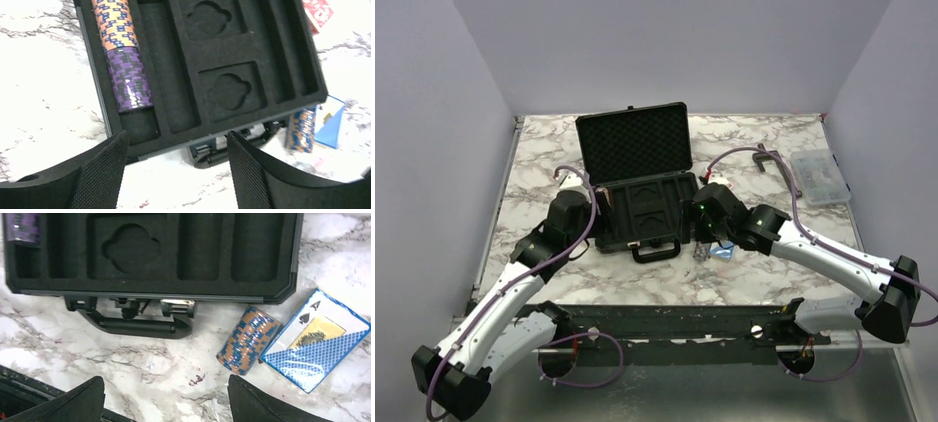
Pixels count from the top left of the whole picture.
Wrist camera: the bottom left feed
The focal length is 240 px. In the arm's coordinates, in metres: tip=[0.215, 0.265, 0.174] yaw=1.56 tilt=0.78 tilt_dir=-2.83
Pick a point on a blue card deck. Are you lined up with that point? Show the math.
Blue card deck: pixel (315, 339)
Where the gripper would land if lowered straight down: (210, 349)
Offset right in the picture ≈ 0.112 m
Offset up in the picture ≈ 0.015 m
Picture right, in the arm's axes = (cos(yaw), sin(yaw)) = (cos(1.56), sin(1.56)) = (0.011, 1.000)
Picture up, in the arm's axes = (-sin(yaw), cos(yaw)) = (-1.000, 0.011)
Move = offset right * picture right + offset up * picture up = 0.112 * (0.011, 1.000) + 0.015 * (-1.000, 0.011) = (-0.014, 0.112) m
Goal = tip + move = (0.215, 0.265) + (-0.014, 0.112) = (0.201, 0.377) m
Distance to move = sqrt((-0.014)^2 + 0.112^2) = 0.113 m
Lined up (within 0.02 m)? 0.113 >= 0.02, so no
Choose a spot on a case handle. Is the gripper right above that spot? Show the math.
Case handle: pixel (136, 324)
Where the gripper would land if lowered straight down: (210, 349)
Offset right in the picture ≈ -0.086 m
Offset up in the picture ≈ 0.032 m
Picture right, in the arm's axes = (cos(yaw), sin(yaw)) = (cos(1.56), sin(1.56)) = (0.011, 1.000)
Picture up, in the arm's axes = (-sin(yaw), cos(yaw)) = (-1.000, 0.011)
Move = offset right * picture right + offset up * picture up = -0.086 * (0.011, 1.000) + 0.032 * (-1.000, 0.011) = (-0.033, -0.086) m
Goal = tip + move = (0.215, 0.265) + (-0.033, -0.086) = (0.182, 0.179) m
Distance to move = sqrt((-0.033)^2 + (-0.086)^2) = 0.092 m
Lined up (within 0.02 m)? 0.092 >= 0.02, so no
